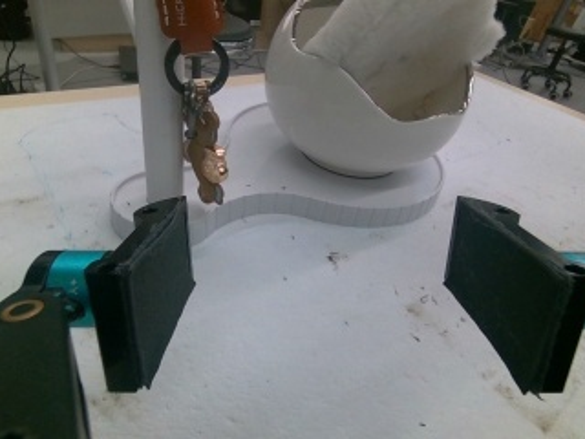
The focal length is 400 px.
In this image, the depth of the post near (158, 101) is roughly 18 cm.
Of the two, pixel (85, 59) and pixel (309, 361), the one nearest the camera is pixel (309, 361).
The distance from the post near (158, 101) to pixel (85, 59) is 225 cm.
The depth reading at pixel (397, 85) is 29 cm.
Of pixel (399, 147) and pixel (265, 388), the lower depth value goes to pixel (265, 388).
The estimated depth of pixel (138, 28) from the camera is 17 cm.
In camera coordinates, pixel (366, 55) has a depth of 21 cm.
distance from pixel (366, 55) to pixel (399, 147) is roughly 6 cm
